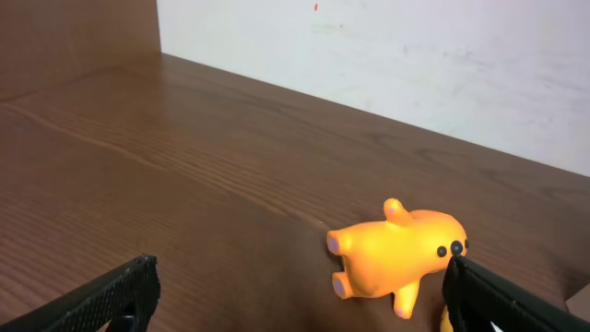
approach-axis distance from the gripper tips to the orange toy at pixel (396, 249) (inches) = 5
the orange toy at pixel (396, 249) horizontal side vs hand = right
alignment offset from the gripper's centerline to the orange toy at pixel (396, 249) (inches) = 3 to the right, 4 down
